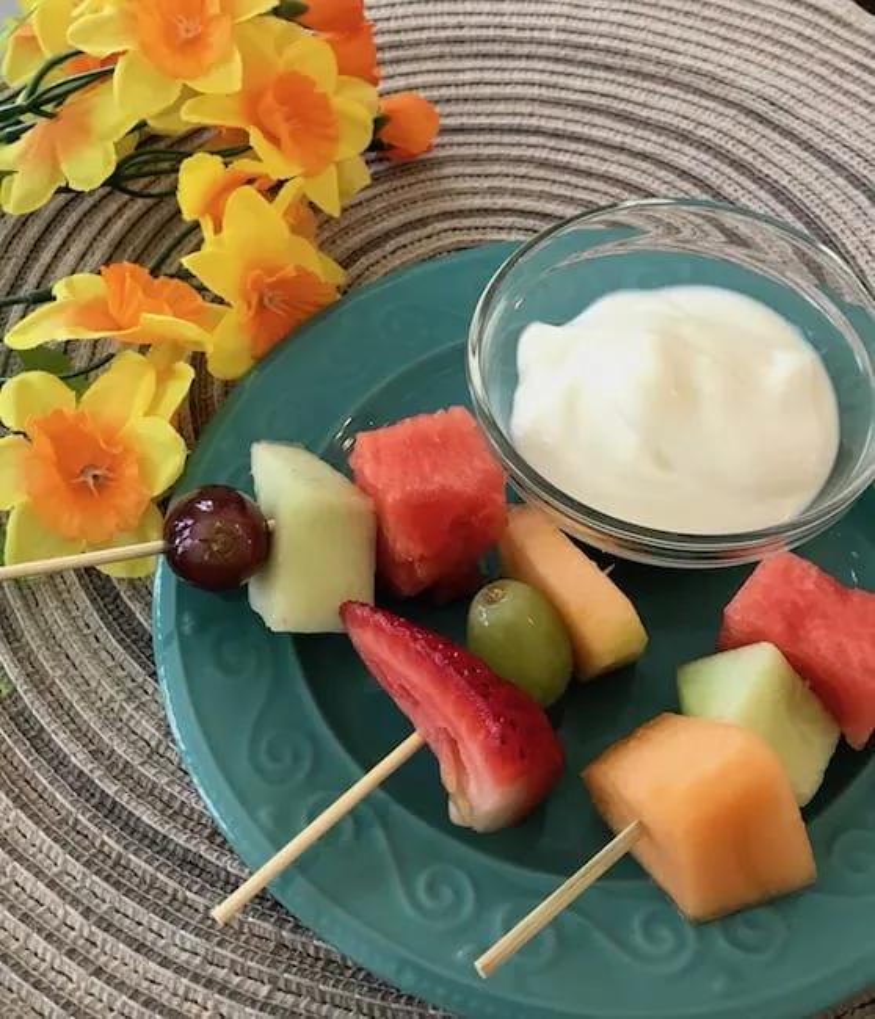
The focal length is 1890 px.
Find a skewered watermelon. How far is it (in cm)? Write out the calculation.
Pixel: (432, 500)
Edge pixels: (422, 414), (442, 599)
Size in pixels = sqrt((442 - 422)^2 + (599 - 414)^2) = 186 px
Physical size ≈ 3.4 cm
Depth = focal length * physical size / size in pixels = 1890 * 3.4 / 186 = 34.5 cm
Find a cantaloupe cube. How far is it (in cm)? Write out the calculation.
Pixel: (704, 814)
Edge pixels: (617, 745), (795, 889)
Size in pixels = sqrt((795 - 617)^2 + (889 - 745)^2) = 229 px
Physical size ≈ 3.8 cm
Depth = focal length * physical size / size in pixels = 1890 * 3.8 / 229 = 31.4 cm
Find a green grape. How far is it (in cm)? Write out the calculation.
Pixel: (521, 638)
Edge pixels: (483, 588), (562, 693)
Size in pixels = sqrt((562 - 483)^2 + (693 - 588)^2) = 131 px
Physical size ≈ 2.3 cm
Depth = focal length * physical size / size in pixels = 1890 * 2.3 / 131 = 33.2 cm
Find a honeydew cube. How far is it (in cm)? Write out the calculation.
Pixel: (311, 541)
Edge pixels: (300, 447), (320, 632)
Size in pixels = sqrt((320 - 300)^2 + (632 - 447)^2) = 186 px
Physical size ≈ 3.3 cm
Depth = focal length * physical size / size in pixels = 1890 * 3.3 / 186 = 33.5 cm
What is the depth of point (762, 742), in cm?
31.6
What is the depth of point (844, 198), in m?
0.43
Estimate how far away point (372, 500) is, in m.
0.35
